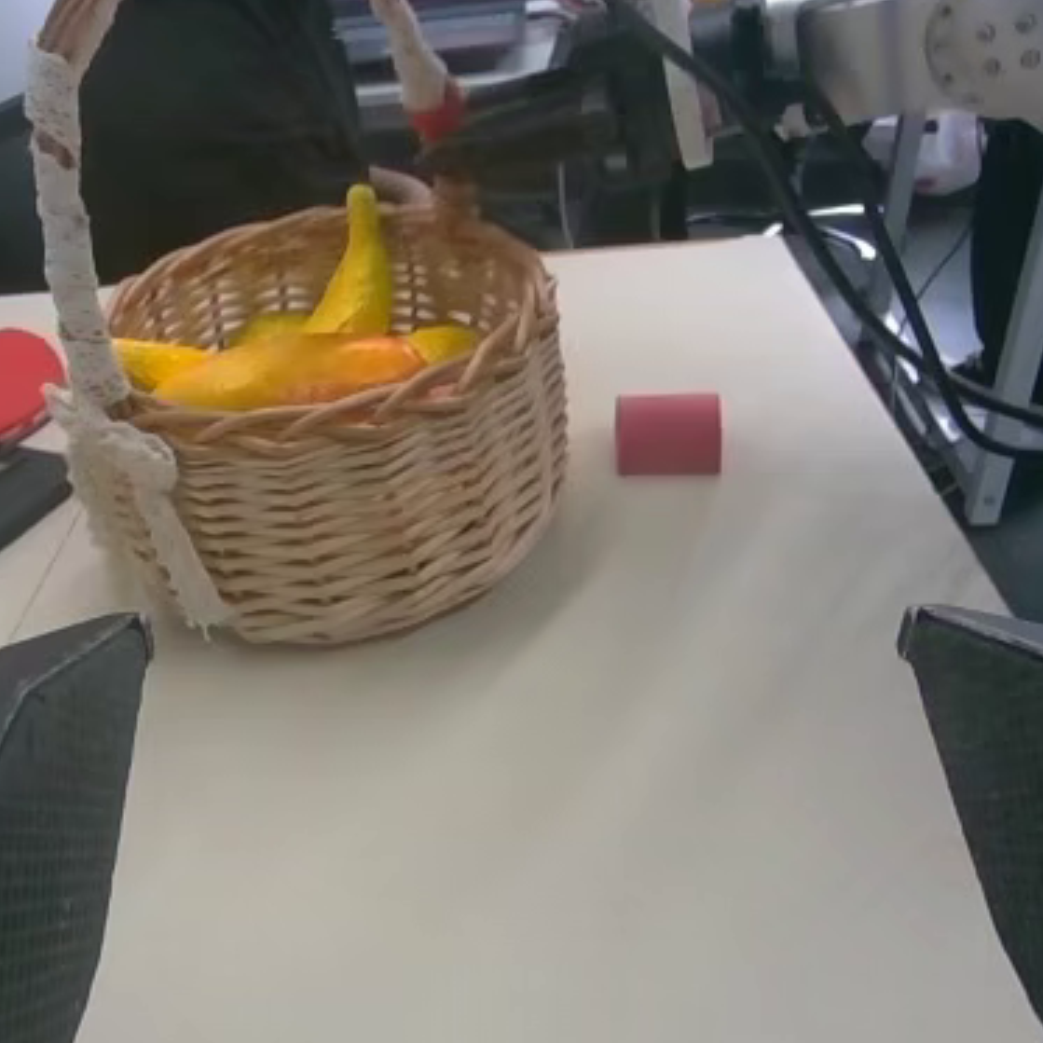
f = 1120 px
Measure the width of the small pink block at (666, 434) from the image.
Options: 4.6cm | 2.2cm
4.6cm
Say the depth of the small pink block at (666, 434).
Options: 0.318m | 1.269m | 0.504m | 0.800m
0.504m
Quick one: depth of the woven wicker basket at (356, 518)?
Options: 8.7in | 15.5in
15.5in
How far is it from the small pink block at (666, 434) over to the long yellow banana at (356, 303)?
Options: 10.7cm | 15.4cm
15.4cm
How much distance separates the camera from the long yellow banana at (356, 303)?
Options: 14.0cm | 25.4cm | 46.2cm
46.2cm
